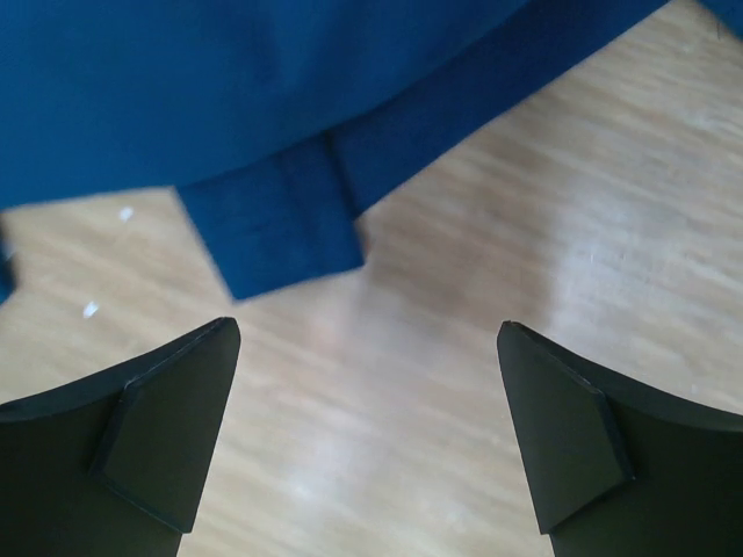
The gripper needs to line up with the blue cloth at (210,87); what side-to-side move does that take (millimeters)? 50 mm to the left
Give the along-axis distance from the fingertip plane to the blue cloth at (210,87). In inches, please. 2 in
